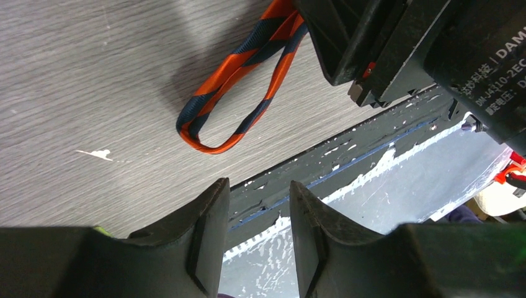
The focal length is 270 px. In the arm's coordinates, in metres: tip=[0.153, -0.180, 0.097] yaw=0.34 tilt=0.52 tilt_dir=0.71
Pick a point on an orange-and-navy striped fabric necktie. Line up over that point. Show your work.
Orange-and-navy striped fabric necktie: at (278, 32)
Where the gripper would land: (210, 115)
Error right in the picture ≈ 0.049 m
Error up in the picture ≈ 0.057 m
Picture right, in the arm's axes = (cos(yaw), sin(yaw)) = (cos(0.34), sin(0.34)) = (0.943, 0.333)
Picture up, in the arm's axes = (-sin(yaw), cos(yaw)) = (-0.333, 0.943)
Move = error right × picture right + error up × picture up = 0.049 × (0.943, 0.333) + 0.057 × (-0.333, 0.943) = (0.027, 0.070) m
New position = tip + move = (0.153, -0.180) + (0.027, 0.070) = (0.180, -0.110) m
Distance to move = √(0.027² + 0.070²) = 0.075 m
Already lined up (within 0.02 m)? 0.075 ≥ 0.02, so no
